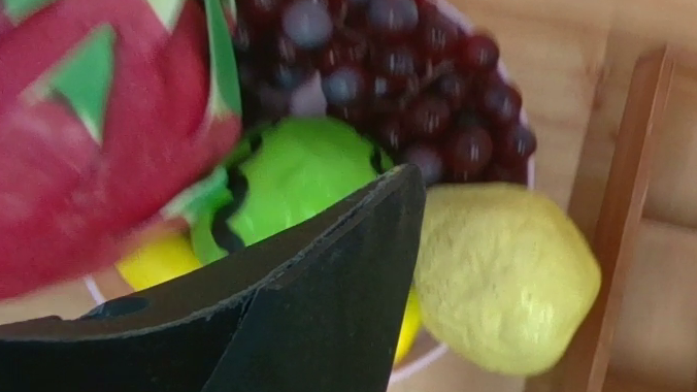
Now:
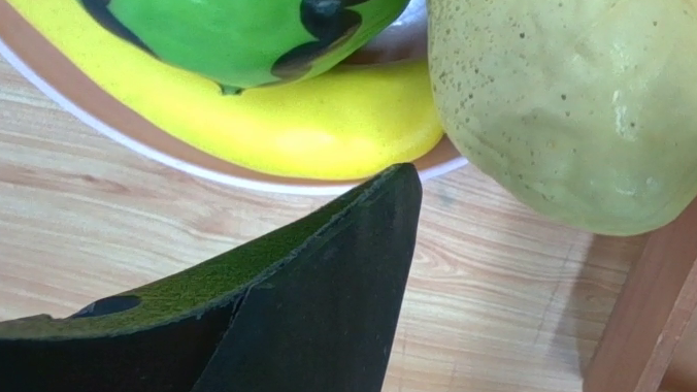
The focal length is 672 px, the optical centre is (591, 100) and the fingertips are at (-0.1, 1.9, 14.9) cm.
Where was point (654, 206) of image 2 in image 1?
[547, 345]
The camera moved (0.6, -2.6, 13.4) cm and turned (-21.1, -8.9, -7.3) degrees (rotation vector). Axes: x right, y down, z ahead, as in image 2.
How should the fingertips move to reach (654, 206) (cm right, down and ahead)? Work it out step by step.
Same point in image 1: (547, 345)
Lens distortion: small
Corrected for the turn = (547, 345) rotated by (21.1, 8.9, 7.3) degrees = (638, 87)
Disparity in y = 87 - 206 = -119 px
Pixels from centre = 87 - 100 = -13 px
Depth = (focal length * move down - pixels from centre * move ahead) / disparity = (672 * (-2.6) - (-13) * 13.4) / (-119) = (-1747.2 - (-174.2)) / (-119) = -1573 / (-119) = 13.2 cm
Right of the camera = (x - centre x) * depth / focal length = (654 - 591) * 13.2 / 672 = 1.2 cm
Down from the camera = (y - centre y) * depth / focal length = (206 - 100) * 13.2 / 672 = 2.1 cm
Offset = (right, down, depth) - fingertips = (1.2, 2.1, 13.2) - (-0.1, 1.9, 14.9) = (1.3, 0.2, -1.7) cm
Would closing now pinch that exact spot? maybe
